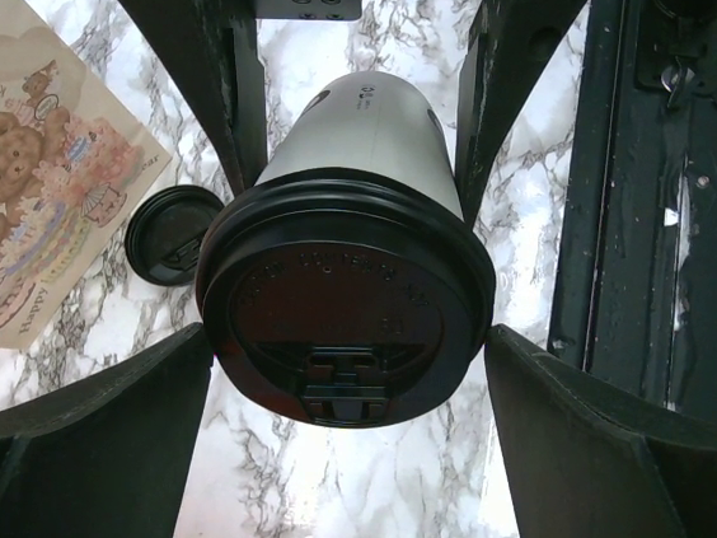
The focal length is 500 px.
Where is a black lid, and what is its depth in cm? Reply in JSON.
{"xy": [167, 229], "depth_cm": 43.6}
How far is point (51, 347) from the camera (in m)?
0.42
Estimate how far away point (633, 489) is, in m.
0.07
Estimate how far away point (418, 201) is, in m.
0.12
